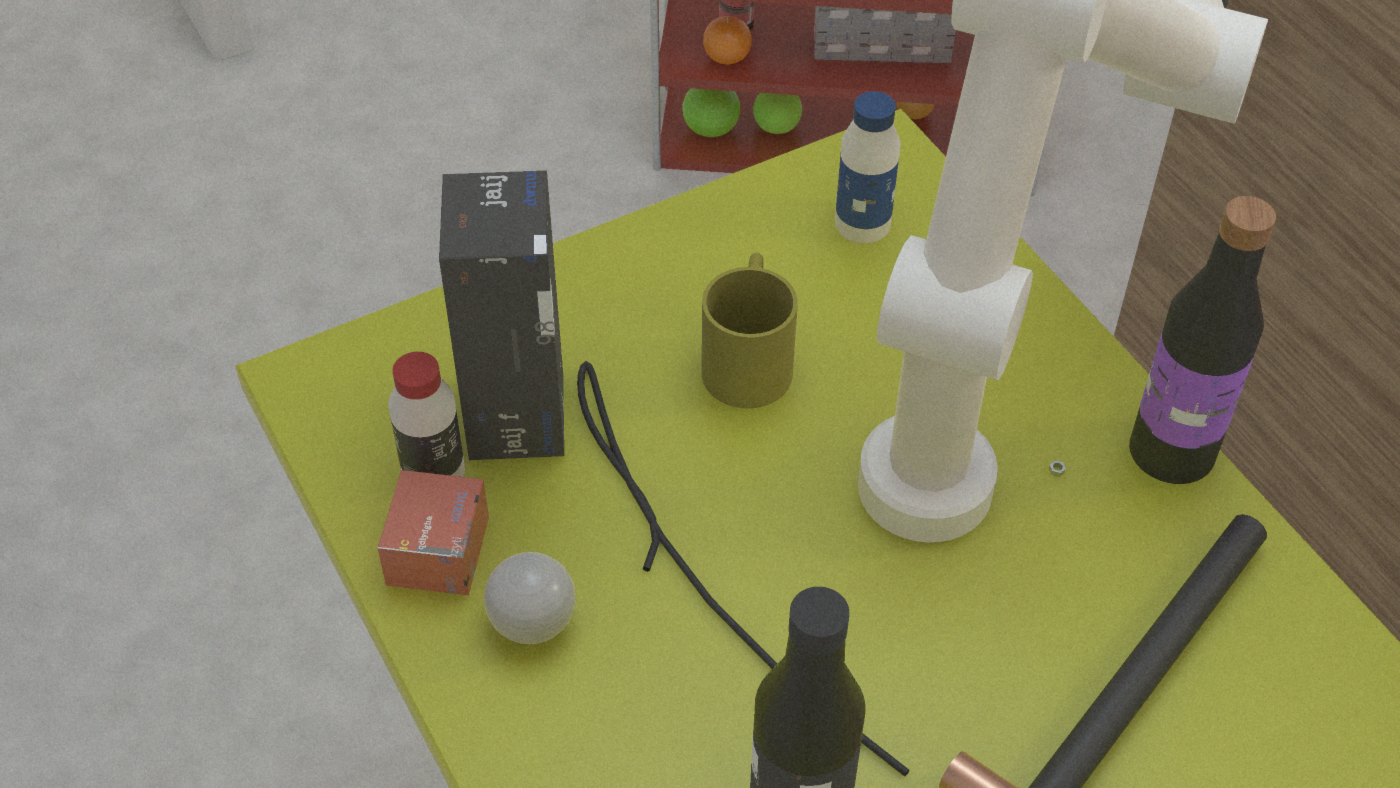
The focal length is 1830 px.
depth at the mug at (748,357) ... 1.3 m
depth reading for the ball at (529,598) ... 1.1 m
the bottle at (809,702) range from camera ... 1.0 m
the box at (434,532) range from camera ... 1.2 m
nearest to cam (the surface at (961,36)|the surface at (504,629)) ... the surface at (504,629)
depth reading for the surface at (468,527) ... 1.2 m
Euclidean the ball at (529,598)–the surface at (1065,158) ... 1.7 m
the surface at (1065,158) distance from viewpoint ... 2.7 m
